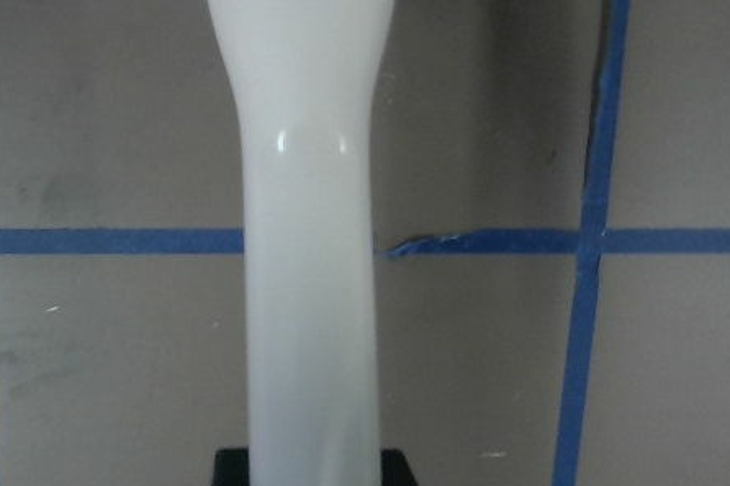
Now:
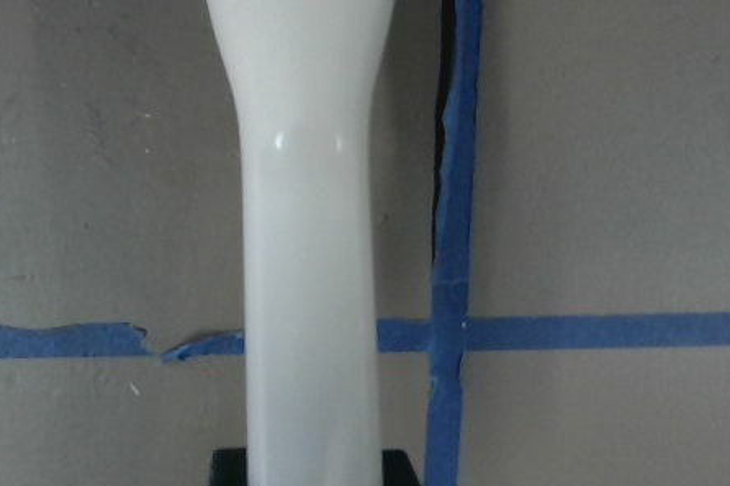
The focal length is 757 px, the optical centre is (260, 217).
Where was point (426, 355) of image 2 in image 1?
[574, 256]
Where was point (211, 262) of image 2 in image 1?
[427, 185]
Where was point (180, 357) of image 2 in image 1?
[401, 254]
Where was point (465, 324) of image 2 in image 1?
[604, 234]
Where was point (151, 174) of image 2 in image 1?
[390, 119]
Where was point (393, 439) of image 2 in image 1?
[547, 319]
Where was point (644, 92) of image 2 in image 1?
out of view
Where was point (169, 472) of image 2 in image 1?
[382, 343]
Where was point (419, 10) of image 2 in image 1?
[586, 8]
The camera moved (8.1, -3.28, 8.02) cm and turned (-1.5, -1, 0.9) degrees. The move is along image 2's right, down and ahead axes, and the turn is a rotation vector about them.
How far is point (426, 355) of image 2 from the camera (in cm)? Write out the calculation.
Same point in image 1: (574, 256)
Lens distortion: small
With the camera's turn undone = (574, 256) rotated by (1.5, 1, -0.9) degrees = (590, 231)
Disparity in x = 590 - 426 = 164 px
Pixels from centre = 590 - 260 = 330 px
Depth = (focal length * move right - pixels from centre * move ahead) / disparity = (757 * 8.1 - 330 * 8.02) / 164 = (6131.7 - 2646.6) / 164 = 3485.1 / 164 = 21.3 cm
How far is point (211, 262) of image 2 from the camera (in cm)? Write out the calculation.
Same point in image 1: (427, 185)
Lens distortion: small
With the camera's turn undone = (427, 185) rotated by (1.5, 1, -0.9) degrees = (440, 162)
Disparity in x = 440 - 211 = 229 px
Pixels from centre = 440 - 260 = 180 px
Depth = (focal length * move right - pixels from centre * move ahead) / disparity = (757 * 8.1 - 180 * 8.02) / 229 = (6131.7 - 1443.6) / 229 = 4688.1 / 229 = 20.5 cm
